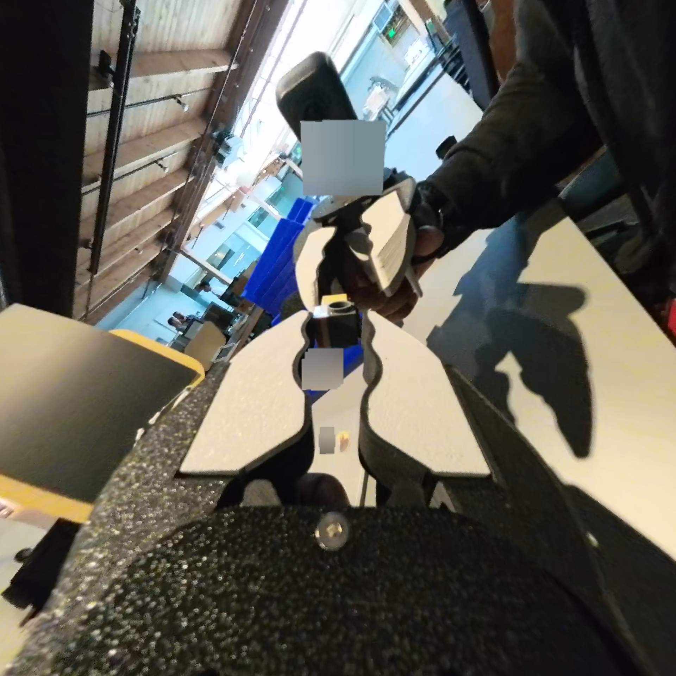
Input: Do you think the surface at x=311, y=34 or the surface at x=562, y=118 is closer to the camera?
Output: surface at x=562, y=118
Input: distance from camera to the surface at x=86, y=25, in m? Just the number.
Output: 1.56
Input: Can you tell if the surface at x=63, y=163 is more than 0.9m away from the camera? Answer yes or no.
Output: yes
